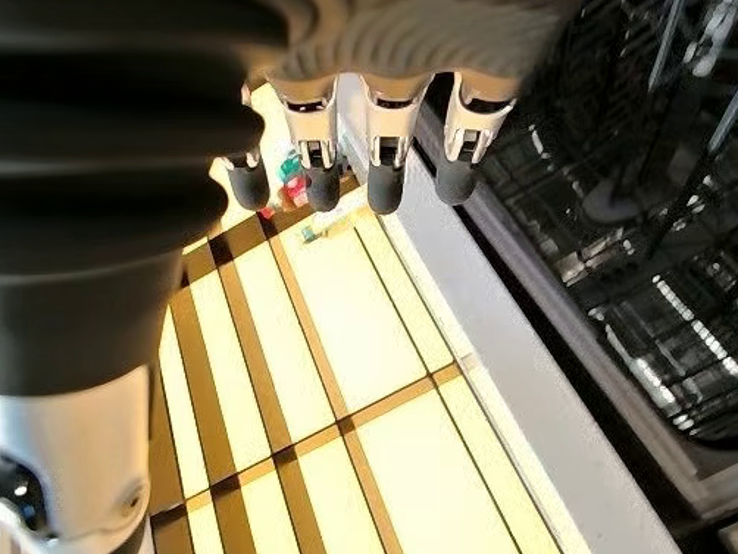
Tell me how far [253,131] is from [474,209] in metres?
0.227

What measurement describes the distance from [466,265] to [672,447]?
136 millimetres

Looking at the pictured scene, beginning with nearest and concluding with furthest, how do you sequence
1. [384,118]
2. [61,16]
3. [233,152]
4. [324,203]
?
[61,16] < [233,152] < [384,118] < [324,203]

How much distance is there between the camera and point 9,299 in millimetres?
49

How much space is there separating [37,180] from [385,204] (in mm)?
144

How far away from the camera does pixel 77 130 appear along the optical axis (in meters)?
0.046

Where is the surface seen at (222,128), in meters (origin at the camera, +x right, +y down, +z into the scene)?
(-0.019, -0.019, 0.060)

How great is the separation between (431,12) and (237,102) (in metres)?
0.035

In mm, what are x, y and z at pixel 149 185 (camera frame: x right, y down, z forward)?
(-26, -11, 54)

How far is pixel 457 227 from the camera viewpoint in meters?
0.275

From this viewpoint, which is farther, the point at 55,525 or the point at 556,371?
the point at 556,371

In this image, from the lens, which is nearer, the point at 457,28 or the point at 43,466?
the point at 43,466

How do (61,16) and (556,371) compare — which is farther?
(556,371)

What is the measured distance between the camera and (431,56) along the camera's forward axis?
89 millimetres

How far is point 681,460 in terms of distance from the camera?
9.39 inches

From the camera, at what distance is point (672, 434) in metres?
0.244

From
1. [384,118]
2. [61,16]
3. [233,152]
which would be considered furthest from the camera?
[384,118]

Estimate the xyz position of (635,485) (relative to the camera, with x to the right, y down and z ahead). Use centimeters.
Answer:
(12.1, 9.6, 21.7)

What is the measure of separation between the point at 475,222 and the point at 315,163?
14.1cm

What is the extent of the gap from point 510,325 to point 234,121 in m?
0.213

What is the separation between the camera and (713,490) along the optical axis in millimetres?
230

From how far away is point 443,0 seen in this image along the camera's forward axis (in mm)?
75

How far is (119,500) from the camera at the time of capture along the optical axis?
0.221 feet
